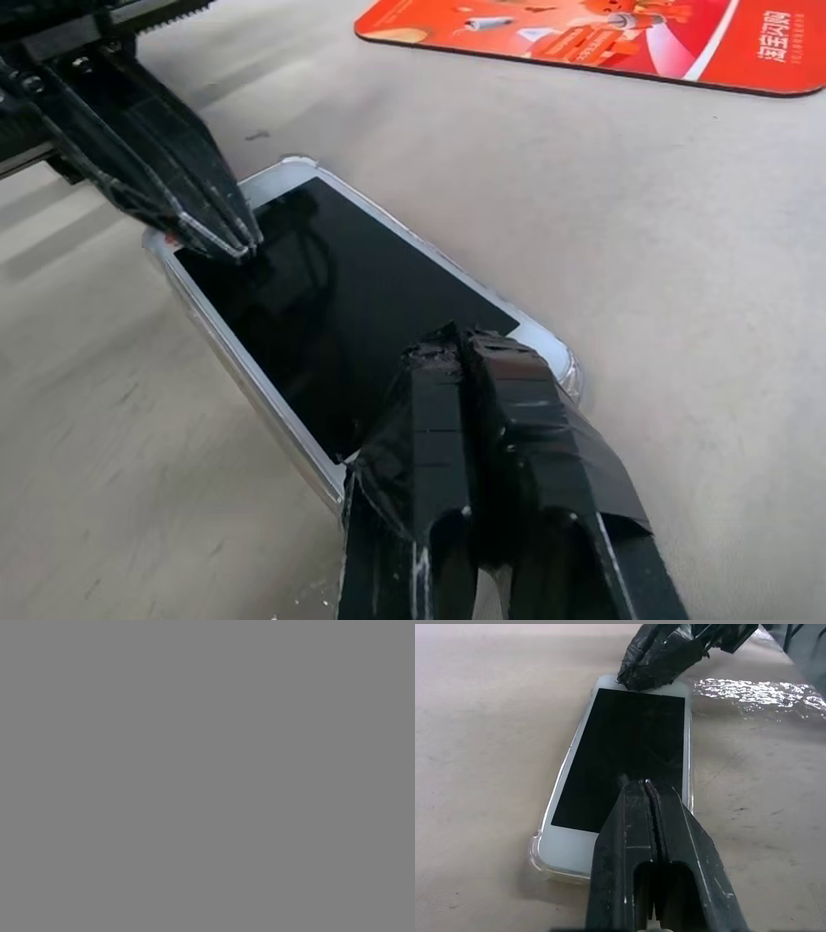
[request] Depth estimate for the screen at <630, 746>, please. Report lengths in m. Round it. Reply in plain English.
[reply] The screen at <630, 746> sits about 0.13 m away.
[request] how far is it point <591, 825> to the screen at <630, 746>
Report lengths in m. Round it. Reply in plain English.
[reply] Roughly 0.05 m in a straight line.
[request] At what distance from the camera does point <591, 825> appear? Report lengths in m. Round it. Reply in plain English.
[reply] I'd estimate 0.10 m.
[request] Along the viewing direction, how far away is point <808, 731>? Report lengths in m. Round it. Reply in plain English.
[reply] Roughly 0.15 m from the viewpoint.
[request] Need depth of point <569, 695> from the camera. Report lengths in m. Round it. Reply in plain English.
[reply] Somewhere near 0.16 m.
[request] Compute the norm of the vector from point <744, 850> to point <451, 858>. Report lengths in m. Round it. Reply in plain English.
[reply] Around 0.11 m.
